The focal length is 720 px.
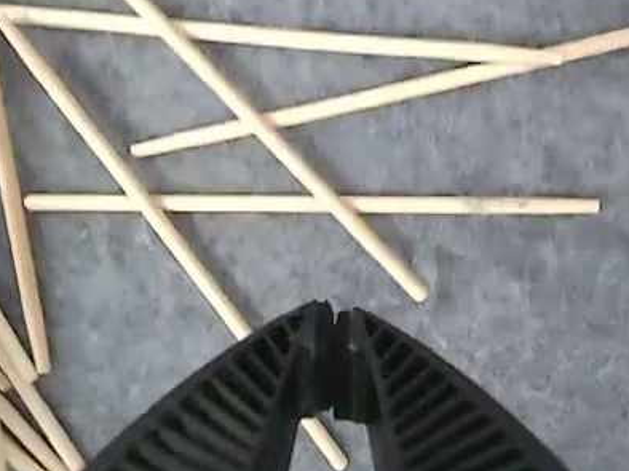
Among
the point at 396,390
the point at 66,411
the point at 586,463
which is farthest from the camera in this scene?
the point at 66,411

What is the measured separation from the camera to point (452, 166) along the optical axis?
23.7cm

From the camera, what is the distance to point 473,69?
22.7 cm

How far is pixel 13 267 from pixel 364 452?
141 millimetres

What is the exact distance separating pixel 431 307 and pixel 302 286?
1.81 inches

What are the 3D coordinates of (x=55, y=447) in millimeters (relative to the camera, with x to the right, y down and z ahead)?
(-94, 78, 281)

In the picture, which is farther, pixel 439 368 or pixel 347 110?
pixel 347 110

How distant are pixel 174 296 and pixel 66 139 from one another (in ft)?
0.21

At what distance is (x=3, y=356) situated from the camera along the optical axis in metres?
0.27

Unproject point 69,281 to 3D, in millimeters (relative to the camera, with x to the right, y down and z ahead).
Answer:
(-86, 16, 267)

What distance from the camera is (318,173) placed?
245 millimetres

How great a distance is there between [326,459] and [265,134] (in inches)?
4.77

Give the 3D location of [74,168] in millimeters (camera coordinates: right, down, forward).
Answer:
(-82, -23, 257)

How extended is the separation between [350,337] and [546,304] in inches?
5.53

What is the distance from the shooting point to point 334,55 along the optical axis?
0.769 ft

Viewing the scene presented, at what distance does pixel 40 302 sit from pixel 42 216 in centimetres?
3.2

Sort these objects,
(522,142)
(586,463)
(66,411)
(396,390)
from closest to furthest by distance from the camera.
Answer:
(396,390)
(522,142)
(586,463)
(66,411)

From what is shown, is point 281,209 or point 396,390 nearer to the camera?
point 396,390

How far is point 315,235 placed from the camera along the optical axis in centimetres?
25.0

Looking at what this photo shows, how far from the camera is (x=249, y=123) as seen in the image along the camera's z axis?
0.24 metres

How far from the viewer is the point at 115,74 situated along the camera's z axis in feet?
0.81

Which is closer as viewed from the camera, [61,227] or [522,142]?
[522,142]

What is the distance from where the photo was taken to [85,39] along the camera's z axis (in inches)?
9.67
